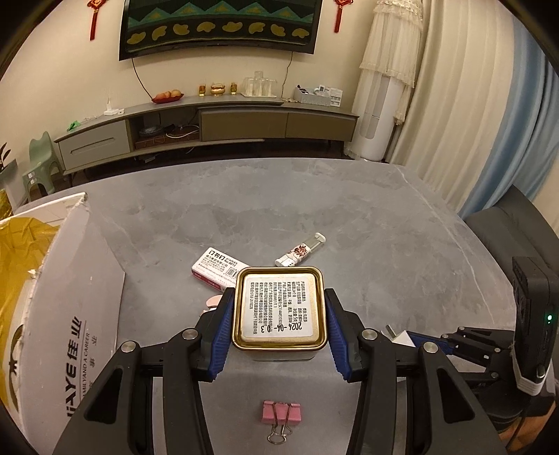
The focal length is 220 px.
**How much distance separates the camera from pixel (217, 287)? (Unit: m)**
~0.223 m

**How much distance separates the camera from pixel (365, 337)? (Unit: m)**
~0.073 m

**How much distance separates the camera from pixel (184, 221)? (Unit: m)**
~0.297 m

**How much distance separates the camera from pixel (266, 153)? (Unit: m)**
~1.490 m

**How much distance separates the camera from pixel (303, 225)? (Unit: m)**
~0.320 m

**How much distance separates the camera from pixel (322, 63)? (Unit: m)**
~1.319 m

